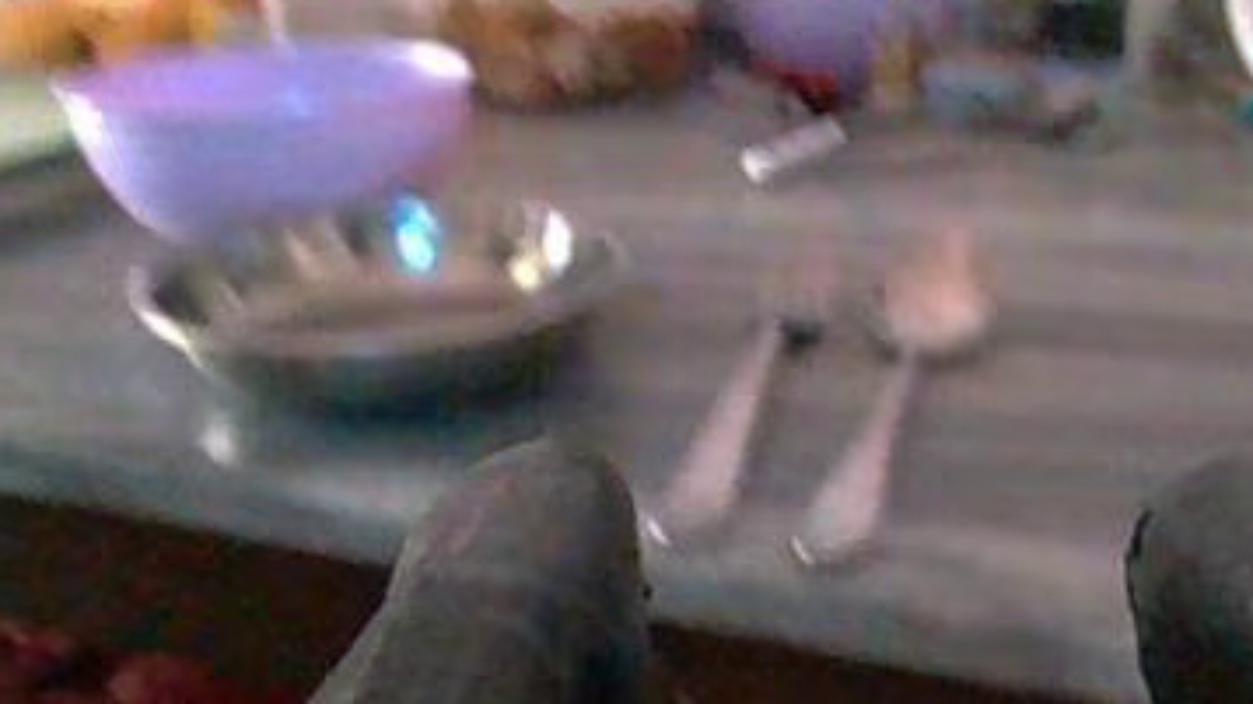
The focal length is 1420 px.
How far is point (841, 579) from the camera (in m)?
0.311
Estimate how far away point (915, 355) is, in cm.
41.9
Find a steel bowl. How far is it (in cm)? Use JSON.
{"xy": [379, 302], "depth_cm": 44.7}
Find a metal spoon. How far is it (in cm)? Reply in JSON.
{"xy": [691, 513], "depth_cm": 33.0}
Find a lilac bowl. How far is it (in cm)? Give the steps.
Location: (810, 12)
Edge pixels: (729, 19), (957, 19)
Apparent size = 957 - 729 = 228 px
Actual size ≈ 13.2 cm
Depth = focal length × actual size / apparent size = 1420 × 13.2 / 228 = 82.2 cm
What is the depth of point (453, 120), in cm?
49.3
